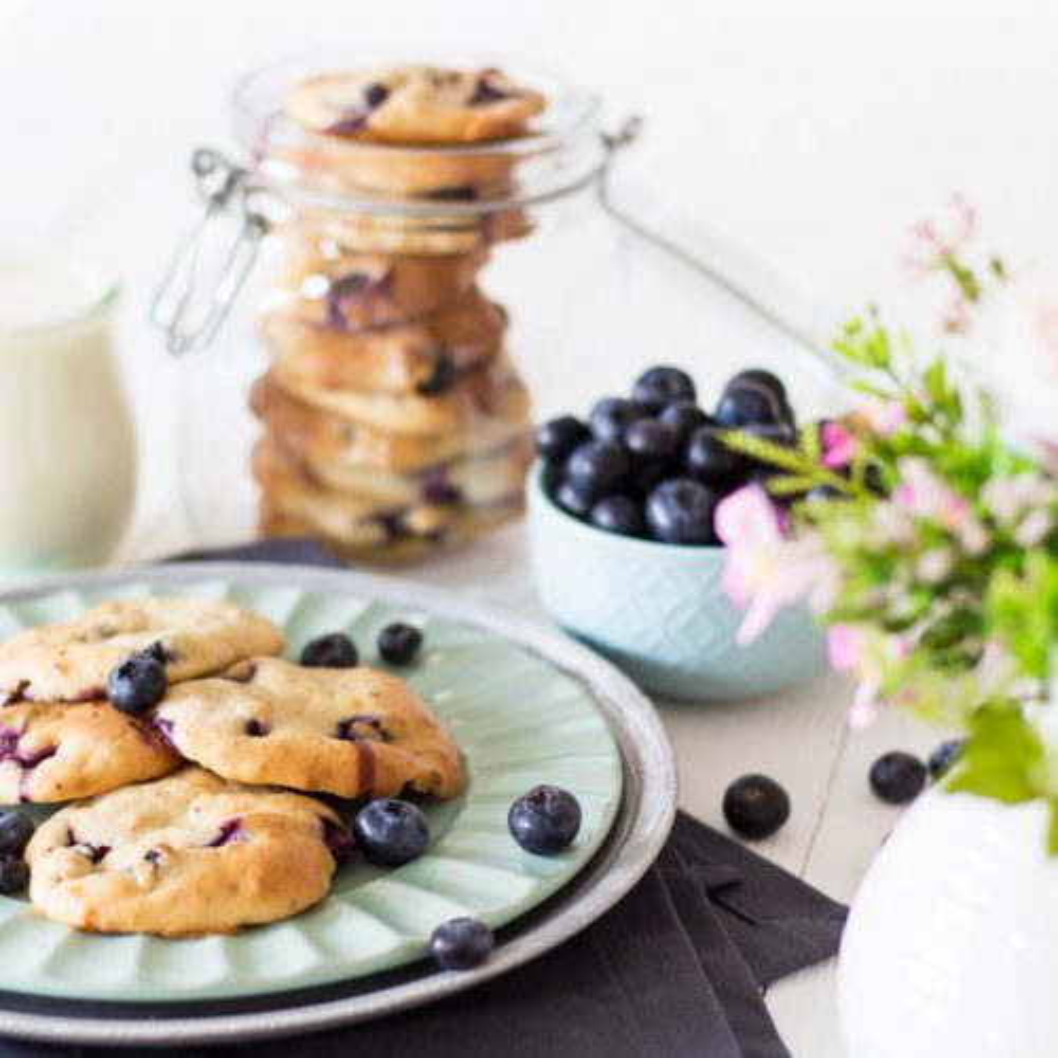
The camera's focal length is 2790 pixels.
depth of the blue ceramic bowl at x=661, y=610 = 72.0 centimetres.
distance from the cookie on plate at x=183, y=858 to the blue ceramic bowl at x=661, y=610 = 17.4 centimetres.
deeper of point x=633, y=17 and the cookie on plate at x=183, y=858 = Point x=633, y=17.
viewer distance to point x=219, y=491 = 82.9 centimetres.
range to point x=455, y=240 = 77.3 centimetres.
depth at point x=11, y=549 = 80.1 centimetres.
